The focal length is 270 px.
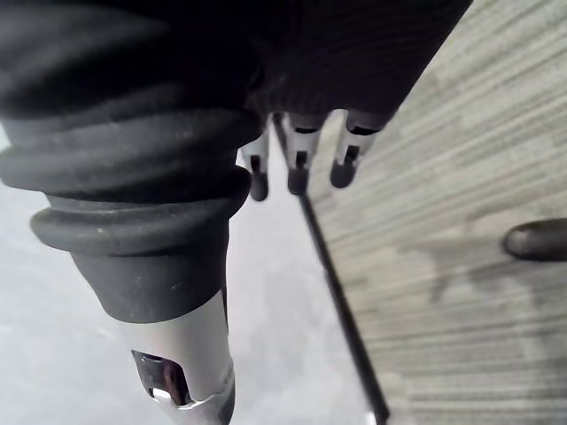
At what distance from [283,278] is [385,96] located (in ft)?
1.517

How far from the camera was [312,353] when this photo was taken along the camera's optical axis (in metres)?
0.508

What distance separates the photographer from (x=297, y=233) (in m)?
0.614

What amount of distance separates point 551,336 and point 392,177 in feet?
1.231

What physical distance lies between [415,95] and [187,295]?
0.640 metres

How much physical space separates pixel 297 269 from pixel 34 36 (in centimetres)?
55.2

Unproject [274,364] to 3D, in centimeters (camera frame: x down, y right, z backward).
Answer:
(23.1, -0.4, -43.4)

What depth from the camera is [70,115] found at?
0.042 metres

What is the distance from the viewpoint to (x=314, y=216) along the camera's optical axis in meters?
0.700

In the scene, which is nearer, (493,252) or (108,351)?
(108,351)

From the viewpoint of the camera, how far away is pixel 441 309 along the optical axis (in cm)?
52.2

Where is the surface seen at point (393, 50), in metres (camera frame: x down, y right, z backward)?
(-0.045, 0.030, -0.070)

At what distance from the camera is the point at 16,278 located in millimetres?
254

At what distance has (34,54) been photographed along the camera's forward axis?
35mm

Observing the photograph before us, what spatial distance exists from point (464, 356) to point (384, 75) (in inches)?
23.75

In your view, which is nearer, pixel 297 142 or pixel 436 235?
pixel 297 142

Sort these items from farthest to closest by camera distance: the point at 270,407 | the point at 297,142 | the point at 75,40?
the point at 270,407, the point at 297,142, the point at 75,40

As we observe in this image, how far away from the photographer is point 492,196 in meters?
0.472

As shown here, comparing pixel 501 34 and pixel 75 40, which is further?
pixel 501 34

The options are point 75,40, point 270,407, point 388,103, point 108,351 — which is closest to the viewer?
point 75,40

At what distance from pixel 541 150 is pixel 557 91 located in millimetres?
95

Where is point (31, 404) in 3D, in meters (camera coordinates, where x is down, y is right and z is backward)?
(0.162, -0.217, -0.231)

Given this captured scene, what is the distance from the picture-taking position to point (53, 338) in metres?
0.259
